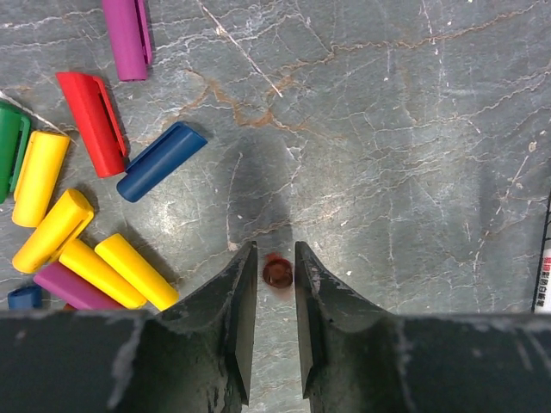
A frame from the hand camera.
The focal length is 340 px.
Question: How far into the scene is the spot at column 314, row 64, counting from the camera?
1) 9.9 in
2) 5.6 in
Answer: 2

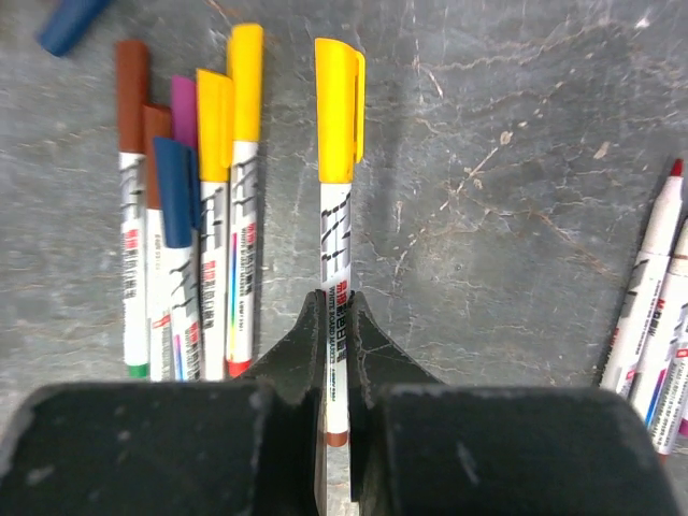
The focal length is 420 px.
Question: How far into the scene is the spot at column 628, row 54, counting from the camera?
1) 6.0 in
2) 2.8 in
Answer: 1

